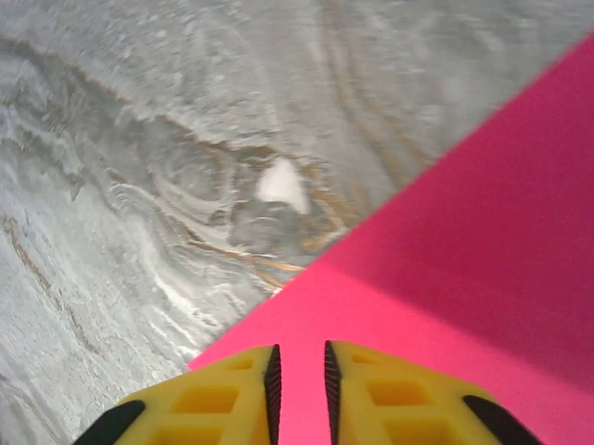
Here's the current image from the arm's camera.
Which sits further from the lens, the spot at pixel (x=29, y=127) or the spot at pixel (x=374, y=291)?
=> The more distant is the spot at pixel (x=29, y=127).
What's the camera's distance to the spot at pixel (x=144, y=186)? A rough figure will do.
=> Close to 16 cm.
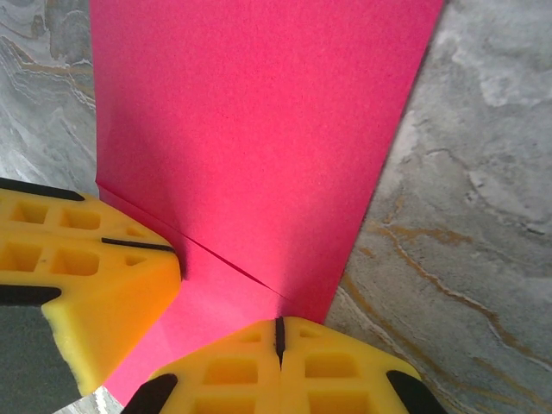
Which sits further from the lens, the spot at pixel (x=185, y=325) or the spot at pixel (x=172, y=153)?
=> The more distant is the spot at pixel (x=185, y=325).
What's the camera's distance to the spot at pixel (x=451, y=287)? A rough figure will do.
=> Close to 7 cm.
